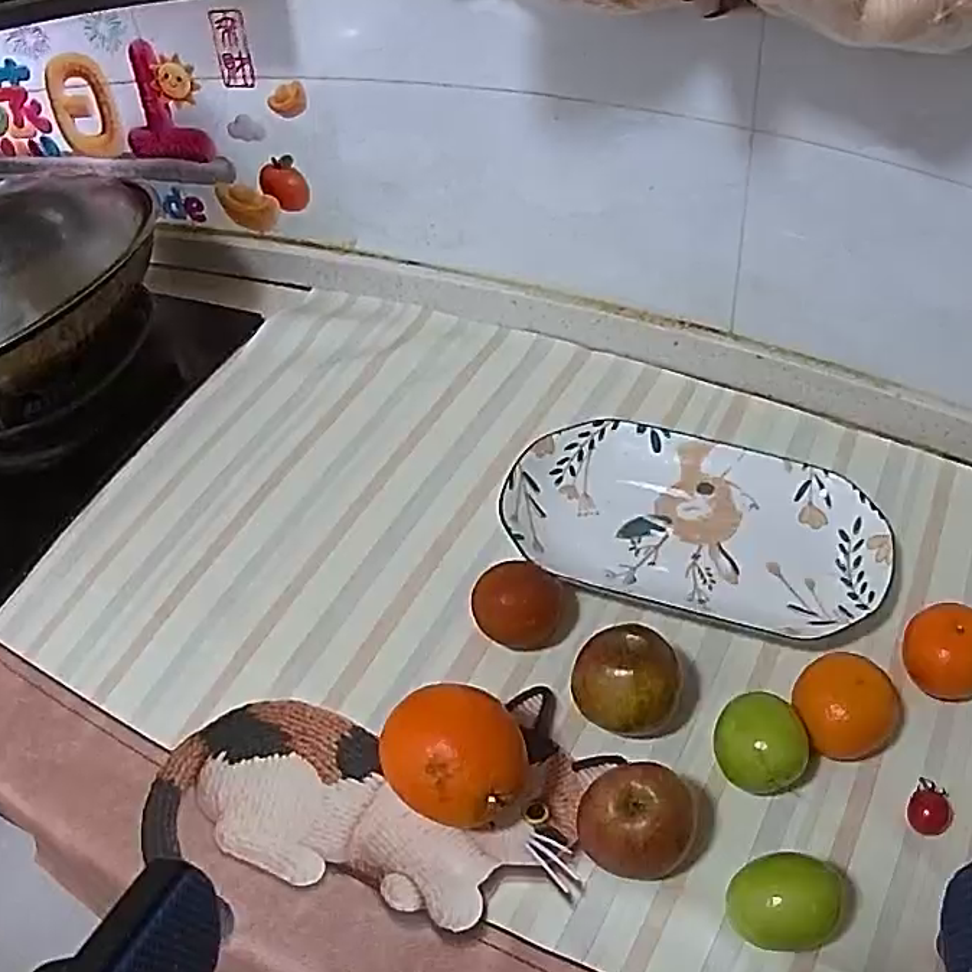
What's the biggest dimension of the patterned plate at pixel 697,531? Use cm.
28.5 cm.
Next, the distance between the desk at pixel 307,493 and the patterned plate at pixel 697,531. Use cm.
30.0 cm.
